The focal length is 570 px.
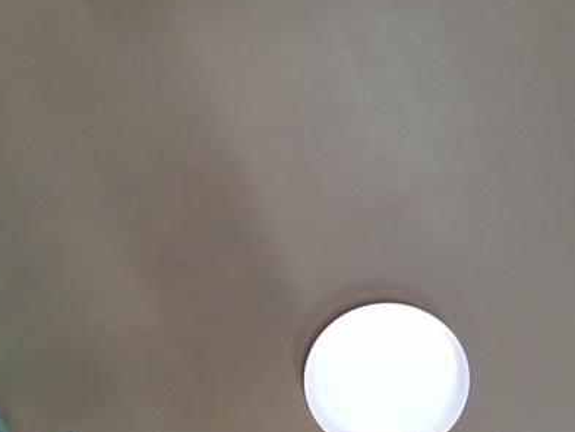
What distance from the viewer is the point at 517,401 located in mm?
647

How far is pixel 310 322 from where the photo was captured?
650mm

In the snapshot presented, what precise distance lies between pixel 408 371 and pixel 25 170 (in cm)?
49.7

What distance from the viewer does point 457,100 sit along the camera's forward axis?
0.61 metres

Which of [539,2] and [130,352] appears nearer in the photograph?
[539,2]

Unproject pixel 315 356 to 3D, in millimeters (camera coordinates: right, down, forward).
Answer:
(32, 161, 641)

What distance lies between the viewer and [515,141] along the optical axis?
0.61 m

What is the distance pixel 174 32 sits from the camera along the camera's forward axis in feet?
2.03

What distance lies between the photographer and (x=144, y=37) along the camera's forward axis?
62.1cm

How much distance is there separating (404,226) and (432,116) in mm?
122

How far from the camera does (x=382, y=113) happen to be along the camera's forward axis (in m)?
0.61

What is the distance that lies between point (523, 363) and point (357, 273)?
0.22 metres

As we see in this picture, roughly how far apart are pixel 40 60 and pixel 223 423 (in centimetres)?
46.9

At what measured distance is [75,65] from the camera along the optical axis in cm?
62.9

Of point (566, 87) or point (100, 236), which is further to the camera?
point (100, 236)

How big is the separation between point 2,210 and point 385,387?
49.2 cm

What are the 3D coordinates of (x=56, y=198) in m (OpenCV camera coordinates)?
(-0.266, -0.020, 0.651)

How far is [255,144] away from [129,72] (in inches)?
6.23

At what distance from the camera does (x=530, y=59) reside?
59.8cm

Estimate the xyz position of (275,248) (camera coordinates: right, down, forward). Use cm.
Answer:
(-1.3, 3.7, 64.2)
